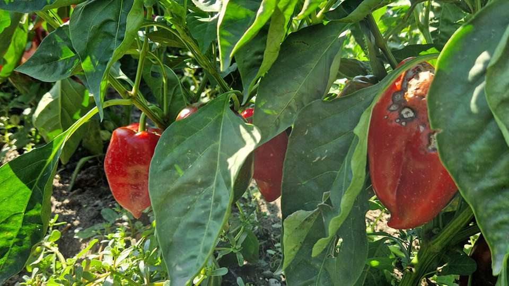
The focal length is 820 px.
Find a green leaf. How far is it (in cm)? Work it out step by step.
Location: (352, 155)
Endpoints: (314, 256), (417, 57)
Span in the image = √((417 − 314)² + (256 − 57)²) = 224 px
Physical span ≈ 13.2 cm
Distance = focal length × physical span ÷ span in the image = 820 × 13.2 ÷ 224 = 48.3 cm
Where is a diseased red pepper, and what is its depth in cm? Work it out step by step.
Location: (407, 152)
Endpoints: (403, 74), (412, 227)
Span in the image = √((412 − 403)² + (227 − 74)²) = 153 px
Physical span ≈ 10.1 cm
Distance = focal length × physical span ÷ span in the image = 820 × 10.1 ÷ 153 = 54.1 cm
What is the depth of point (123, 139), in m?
0.702
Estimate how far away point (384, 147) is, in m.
0.547
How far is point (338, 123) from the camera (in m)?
0.538
